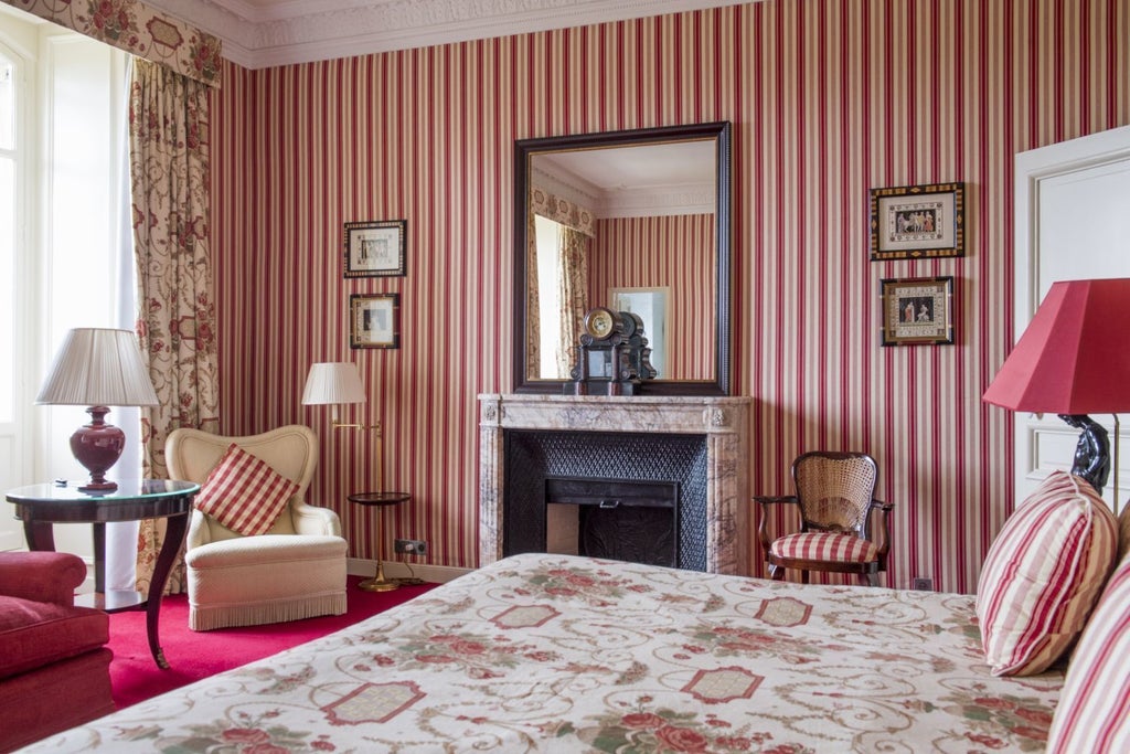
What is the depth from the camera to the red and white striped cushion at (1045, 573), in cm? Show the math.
Edges: (1088, 483), (993, 674)
Actual span across the line of sight ≈ 38.3 cm
Apparent span = √((1088 - 993)² + (674 - 483)²) = 213 px
Focal length ≈ 880 px
Distance from the camera = focal length · actual span / apparent span = 880 · 38.3 / 213 = 158.2 cm
